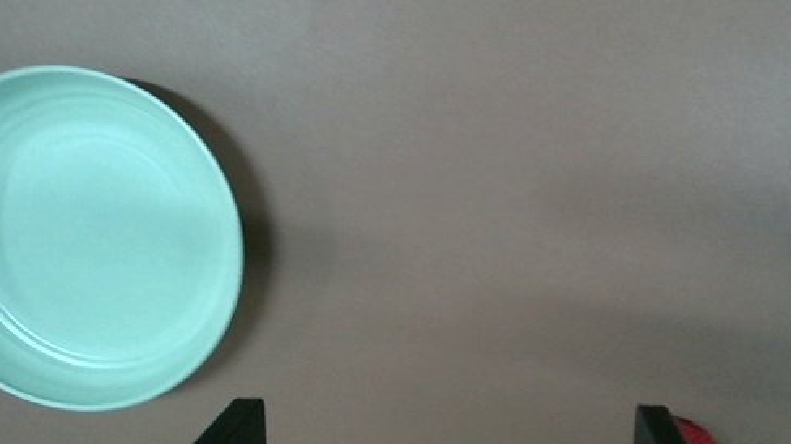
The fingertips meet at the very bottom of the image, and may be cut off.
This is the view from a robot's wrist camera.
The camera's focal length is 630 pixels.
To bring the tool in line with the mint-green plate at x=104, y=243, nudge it left.
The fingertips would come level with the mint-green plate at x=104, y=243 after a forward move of 8 inches.
